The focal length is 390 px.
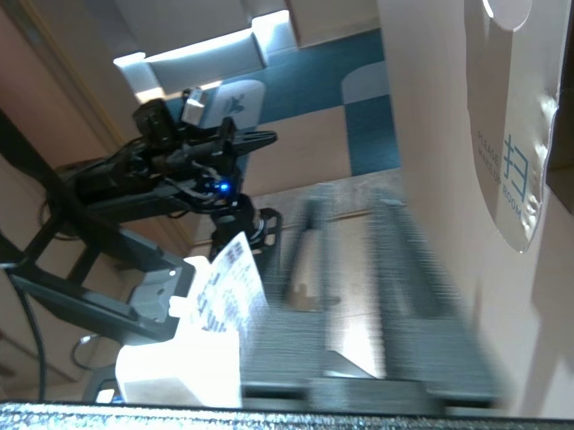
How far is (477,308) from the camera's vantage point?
564 millimetres

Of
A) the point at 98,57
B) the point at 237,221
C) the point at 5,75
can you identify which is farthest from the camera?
the point at 98,57

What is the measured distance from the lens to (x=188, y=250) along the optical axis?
1651 mm

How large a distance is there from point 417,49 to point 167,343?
0.54 metres

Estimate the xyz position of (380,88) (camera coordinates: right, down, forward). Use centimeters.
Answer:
(53.8, -72.7, 218.4)

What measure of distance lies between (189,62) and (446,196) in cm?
272.7

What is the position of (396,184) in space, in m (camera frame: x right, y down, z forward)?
(0.438, -0.121, 1.514)

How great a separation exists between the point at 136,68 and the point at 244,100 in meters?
0.86

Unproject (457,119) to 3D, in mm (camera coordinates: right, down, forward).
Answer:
(204, -114, 450)

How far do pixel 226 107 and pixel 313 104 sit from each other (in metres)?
0.73

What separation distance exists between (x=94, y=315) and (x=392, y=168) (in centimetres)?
143.0

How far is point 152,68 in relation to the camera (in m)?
2.92

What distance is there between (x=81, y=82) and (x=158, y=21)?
1811 mm

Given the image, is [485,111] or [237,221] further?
[237,221]

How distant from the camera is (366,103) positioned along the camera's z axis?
2.10 metres

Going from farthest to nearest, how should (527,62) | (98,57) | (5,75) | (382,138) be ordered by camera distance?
(382,138)
(98,57)
(5,75)
(527,62)

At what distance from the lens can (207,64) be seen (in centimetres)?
291.8

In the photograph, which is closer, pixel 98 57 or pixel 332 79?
pixel 98 57

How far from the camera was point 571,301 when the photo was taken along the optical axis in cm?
25.2

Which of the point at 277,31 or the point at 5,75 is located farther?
the point at 277,31

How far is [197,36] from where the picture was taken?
8.968ft

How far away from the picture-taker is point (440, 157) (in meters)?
0.60

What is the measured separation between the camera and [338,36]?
291.3cm
